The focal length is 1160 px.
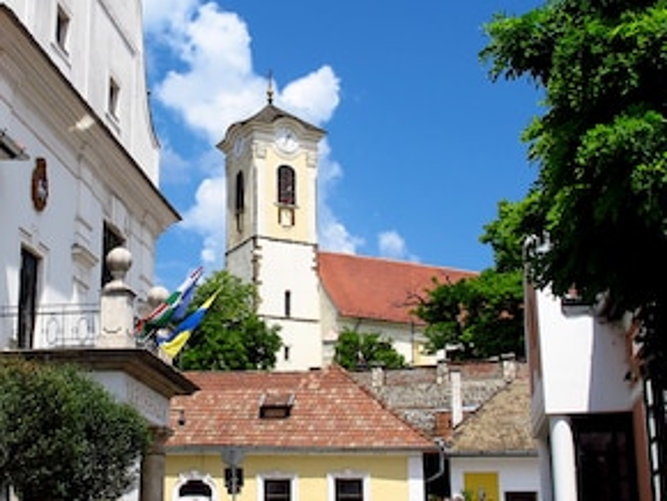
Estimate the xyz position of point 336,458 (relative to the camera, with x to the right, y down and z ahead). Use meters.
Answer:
(0.09, 6.75, 37.66)

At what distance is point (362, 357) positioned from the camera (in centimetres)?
7852

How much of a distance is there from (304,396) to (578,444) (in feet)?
68.9

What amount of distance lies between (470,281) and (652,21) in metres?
50.0

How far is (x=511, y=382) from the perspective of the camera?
41475 millimetres

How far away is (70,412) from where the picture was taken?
15.9 meters

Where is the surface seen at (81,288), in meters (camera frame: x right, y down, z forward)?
(-5.43, 0.82, 24.56)

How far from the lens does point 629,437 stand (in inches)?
780

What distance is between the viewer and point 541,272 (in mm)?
7235

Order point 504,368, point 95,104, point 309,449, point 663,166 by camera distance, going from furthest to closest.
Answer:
point 504,368 > point 309,449 > point 95,104 > point 663,166

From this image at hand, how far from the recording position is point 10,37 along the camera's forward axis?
20401 mm

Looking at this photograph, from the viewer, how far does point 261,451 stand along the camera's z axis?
37855 mm

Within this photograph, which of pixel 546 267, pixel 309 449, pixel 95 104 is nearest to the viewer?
pixel 546 267

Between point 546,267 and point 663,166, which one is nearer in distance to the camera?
point 663,166

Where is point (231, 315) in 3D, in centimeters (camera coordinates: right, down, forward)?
(-603, 386, 6772)

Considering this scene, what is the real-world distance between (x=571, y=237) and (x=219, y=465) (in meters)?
33.2

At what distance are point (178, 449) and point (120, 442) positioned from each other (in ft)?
69.9

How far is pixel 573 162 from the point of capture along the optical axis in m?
6.42

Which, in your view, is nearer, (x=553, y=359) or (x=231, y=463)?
(x=553, y=359)

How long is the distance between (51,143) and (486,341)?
34053mm

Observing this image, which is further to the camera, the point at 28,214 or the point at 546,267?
the point at 28,214

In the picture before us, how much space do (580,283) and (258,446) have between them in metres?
31.9

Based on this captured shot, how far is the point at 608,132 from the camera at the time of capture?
6011 mm
